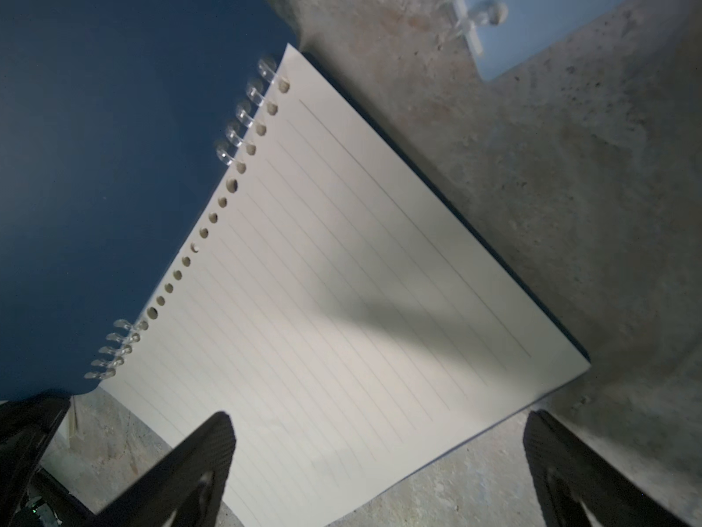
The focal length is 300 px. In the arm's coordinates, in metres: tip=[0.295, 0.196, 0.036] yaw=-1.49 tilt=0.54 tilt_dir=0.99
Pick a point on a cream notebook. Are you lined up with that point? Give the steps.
Cream notebook: pixel (344, 323)
Going straight down, the gripper lands at: (404, 379)
Gap right in the image ≈ -0.029 m
Gap up in the image ≈ 0.019 m
Image right, in the arm's axes = (cos(yaw), sin(yaw)) = (cos(-1.49), sin(-1.49)) = (0.081, -0.997)
Image up, in the arm's axes = (-sin(yaw), cos(yaw)) = (0.997, 0.081)
Move = gap right * image right + gap up * image up = -0.029 * (0.081, -0.997) + 0.019 * (0.997, 0.081) = (0.017, 0.030) m
New position = tip + move = (0.295, 0.196) + (0.017, 0.030) = (0.312, 0.226) m
Length of the move = sqrt(0.017^2 + 0.030^2) = 0.034 m
Lined up (within 0.02 m)? 0.034 >= 0.02, so no
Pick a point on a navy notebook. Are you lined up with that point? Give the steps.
Navy notebook: pixel (92, 94)
Going straight down, the gripper lands at: (404, 379)
Gap right in the image ≈ -0.082 m
Gap up in the image ≈ 0.098 m
Image right, in the arm's axes = (cos(yaw), sin(yaw)) = (cos(-1.49), sin(-1.49)) = (0.081, -0.997)
Image up, in the arm's axes = (-sin(yaw), cos(yaw)) = (0.997, 0.081)
Move = gap right * image right + gap up * image up = -0.082 * (0.081, -0.997) + 0.098 * (0.997, 0.081) = (0.091, 0.090) m
New position = tip + move = (0.295, 0.196) + (0.091, 0.090) = (0.386, 0.286) m
Length of the move = sqrt(0.091^2 + 0.090^2) = 0.128 m
Lined up (within 0.02 m)? 0.128 >= 0.02, so no
